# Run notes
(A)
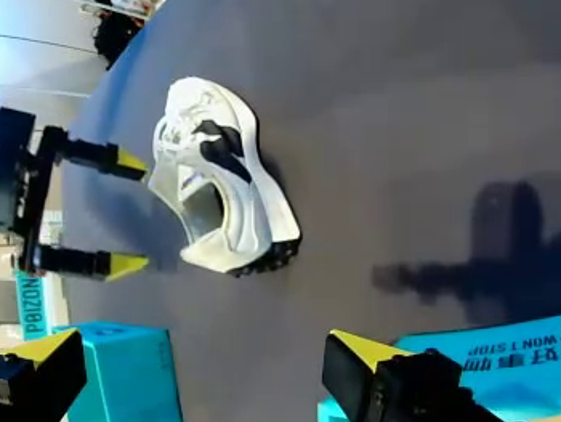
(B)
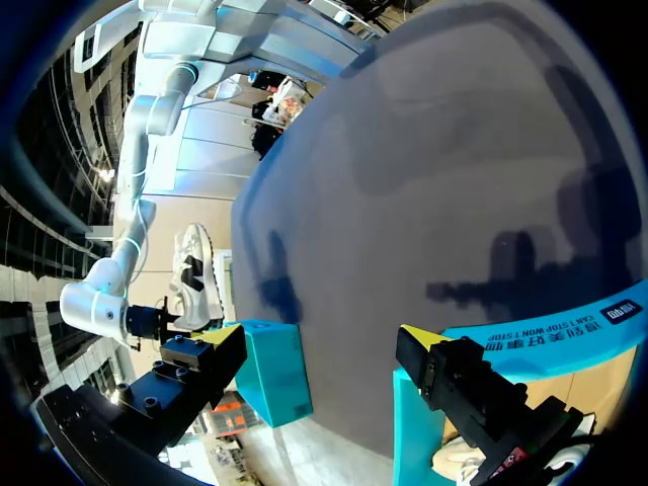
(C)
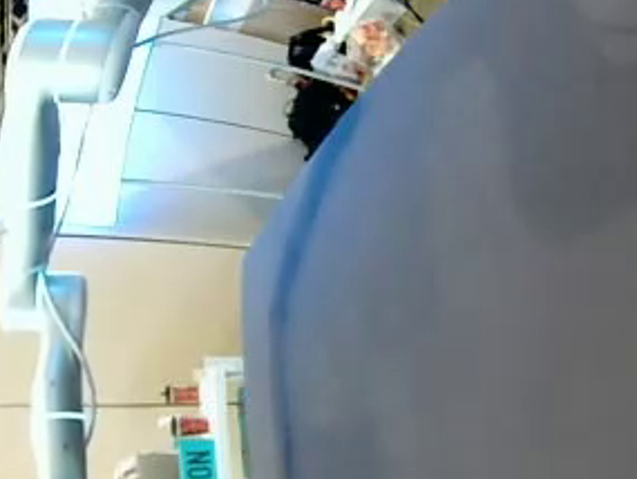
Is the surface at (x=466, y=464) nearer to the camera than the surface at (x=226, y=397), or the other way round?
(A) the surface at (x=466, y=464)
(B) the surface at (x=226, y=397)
(A)
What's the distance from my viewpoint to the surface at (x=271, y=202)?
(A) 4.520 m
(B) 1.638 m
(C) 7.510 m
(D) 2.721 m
(D)
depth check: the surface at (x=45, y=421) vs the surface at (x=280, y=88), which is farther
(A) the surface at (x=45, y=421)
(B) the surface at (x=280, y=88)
(B)
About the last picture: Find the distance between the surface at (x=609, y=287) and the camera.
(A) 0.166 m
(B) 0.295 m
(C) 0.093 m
(B)
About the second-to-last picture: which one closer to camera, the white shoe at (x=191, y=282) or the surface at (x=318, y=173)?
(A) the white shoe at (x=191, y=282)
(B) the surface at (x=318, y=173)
(A)
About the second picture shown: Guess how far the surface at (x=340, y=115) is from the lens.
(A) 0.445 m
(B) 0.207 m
(A)
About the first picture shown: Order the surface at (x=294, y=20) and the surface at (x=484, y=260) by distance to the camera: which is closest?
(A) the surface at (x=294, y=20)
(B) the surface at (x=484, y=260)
(B)
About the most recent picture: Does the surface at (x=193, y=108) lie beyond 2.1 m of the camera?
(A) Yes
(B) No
(A)
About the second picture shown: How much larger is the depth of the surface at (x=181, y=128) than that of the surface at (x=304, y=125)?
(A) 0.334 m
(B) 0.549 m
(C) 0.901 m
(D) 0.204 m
(C)
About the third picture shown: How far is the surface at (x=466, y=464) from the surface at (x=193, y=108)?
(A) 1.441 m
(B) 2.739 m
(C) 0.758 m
(B)
